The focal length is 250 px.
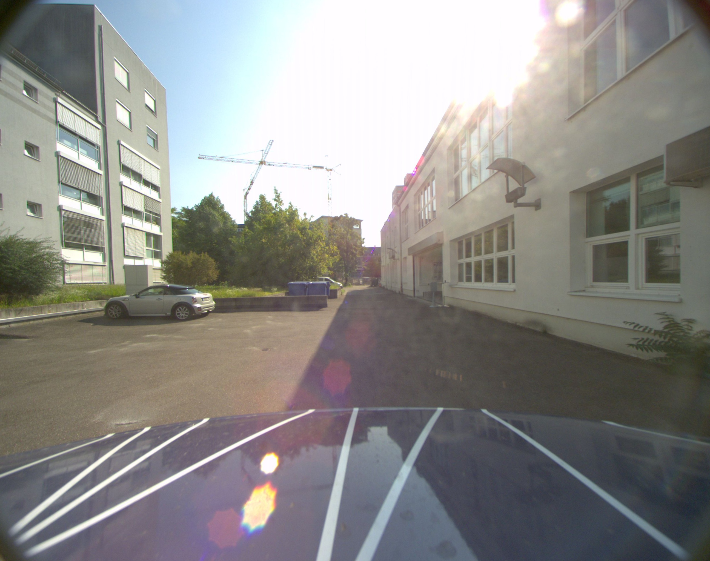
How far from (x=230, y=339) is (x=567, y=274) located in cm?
849

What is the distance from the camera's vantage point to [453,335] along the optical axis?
21.8ft

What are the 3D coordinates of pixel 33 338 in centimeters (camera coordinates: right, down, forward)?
(-922, 157, 711)

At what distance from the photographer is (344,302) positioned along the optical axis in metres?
16.7

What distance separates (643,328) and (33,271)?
15742 millimetres

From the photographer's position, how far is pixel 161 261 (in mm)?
22953

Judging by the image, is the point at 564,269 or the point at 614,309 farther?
the point at 564,269

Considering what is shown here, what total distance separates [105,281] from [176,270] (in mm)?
3988

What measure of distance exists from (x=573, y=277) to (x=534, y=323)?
5.30 feet

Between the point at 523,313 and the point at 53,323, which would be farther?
the point at 53,323

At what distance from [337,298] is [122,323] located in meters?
12.3

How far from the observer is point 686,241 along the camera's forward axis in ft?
11.0

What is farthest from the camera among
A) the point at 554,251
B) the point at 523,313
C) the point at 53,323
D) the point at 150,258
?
the point at 150,258

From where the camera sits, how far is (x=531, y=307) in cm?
635

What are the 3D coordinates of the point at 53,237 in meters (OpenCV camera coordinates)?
(-16.86, -2.54, 13.87)

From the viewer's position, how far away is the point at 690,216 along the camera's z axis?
331 centimetres

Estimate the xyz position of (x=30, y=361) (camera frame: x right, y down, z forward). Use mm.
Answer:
(-7142, 1704, 5463)

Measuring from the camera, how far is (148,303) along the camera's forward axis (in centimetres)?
941

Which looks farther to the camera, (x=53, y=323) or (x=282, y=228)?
(x=282, y=228)

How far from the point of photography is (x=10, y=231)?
1198cm

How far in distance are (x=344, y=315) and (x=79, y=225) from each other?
58.8ft

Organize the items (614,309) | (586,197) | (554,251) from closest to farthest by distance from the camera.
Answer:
(614,309)
(586,197)
(554,251)

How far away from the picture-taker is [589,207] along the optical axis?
16.8 feet
